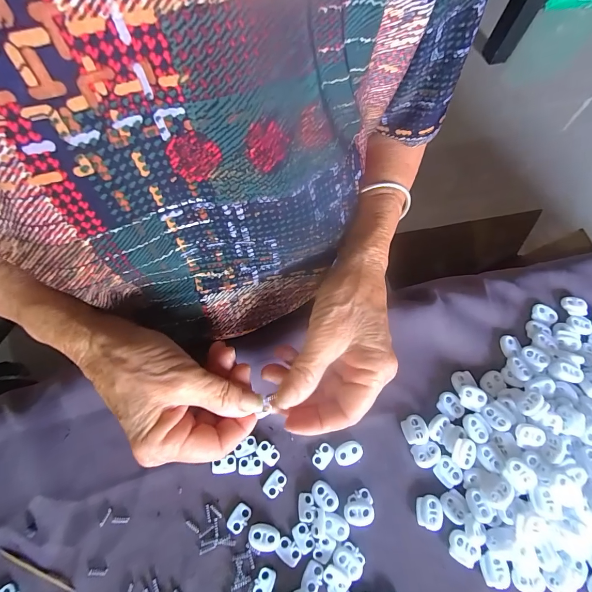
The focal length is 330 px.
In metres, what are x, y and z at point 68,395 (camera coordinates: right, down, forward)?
(-0.186, 0.082, 0.268)

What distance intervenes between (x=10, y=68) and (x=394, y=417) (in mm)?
304

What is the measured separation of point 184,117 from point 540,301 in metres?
0.347

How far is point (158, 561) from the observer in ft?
0.761

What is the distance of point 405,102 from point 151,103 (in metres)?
0.190

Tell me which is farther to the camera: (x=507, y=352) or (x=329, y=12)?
(x=507, y=352)

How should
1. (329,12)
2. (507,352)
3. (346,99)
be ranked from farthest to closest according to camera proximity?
(507,352) → (346,99) → (329,12)

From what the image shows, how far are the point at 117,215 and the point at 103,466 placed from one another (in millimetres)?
201

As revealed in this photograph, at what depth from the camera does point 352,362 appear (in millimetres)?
218

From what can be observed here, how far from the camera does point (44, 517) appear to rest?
0.775 feet

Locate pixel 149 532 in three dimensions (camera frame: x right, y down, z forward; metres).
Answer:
(-0.106, 0.172, 0.239)

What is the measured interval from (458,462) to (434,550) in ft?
0.211

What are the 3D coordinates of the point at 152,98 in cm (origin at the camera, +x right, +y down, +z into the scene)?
(-6.0, -8.2, 13.6)

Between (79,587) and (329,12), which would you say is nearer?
(329,12)

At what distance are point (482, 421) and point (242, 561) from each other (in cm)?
21.3

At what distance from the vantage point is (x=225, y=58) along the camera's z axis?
13.2cm

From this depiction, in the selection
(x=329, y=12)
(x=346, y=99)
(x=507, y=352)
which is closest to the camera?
(x=329, y=12)

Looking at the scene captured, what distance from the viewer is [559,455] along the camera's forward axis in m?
0.250

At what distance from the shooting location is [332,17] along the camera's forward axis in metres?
0.150

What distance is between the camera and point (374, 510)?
247mm

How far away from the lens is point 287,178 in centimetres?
18.4

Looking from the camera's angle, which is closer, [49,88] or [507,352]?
[49,88]

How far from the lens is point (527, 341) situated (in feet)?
0.996
